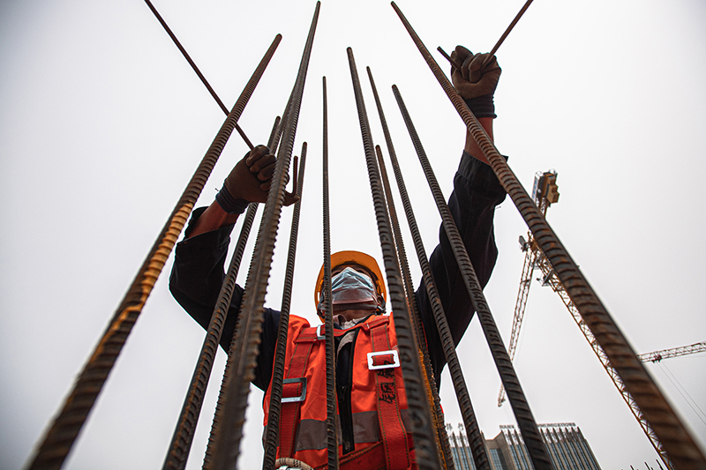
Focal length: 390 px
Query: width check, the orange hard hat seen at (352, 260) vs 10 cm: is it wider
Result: Yes.
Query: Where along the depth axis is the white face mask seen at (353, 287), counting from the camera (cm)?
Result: About 124.2 cm.
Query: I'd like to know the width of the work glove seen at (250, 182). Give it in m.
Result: About 0.119 m.
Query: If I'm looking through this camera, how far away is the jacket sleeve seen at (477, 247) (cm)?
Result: About 82.3 cm.
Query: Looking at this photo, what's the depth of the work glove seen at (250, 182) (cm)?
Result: About 72.8 cm.
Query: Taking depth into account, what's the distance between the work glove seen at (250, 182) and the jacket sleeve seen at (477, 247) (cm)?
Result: About 48.6 cm.
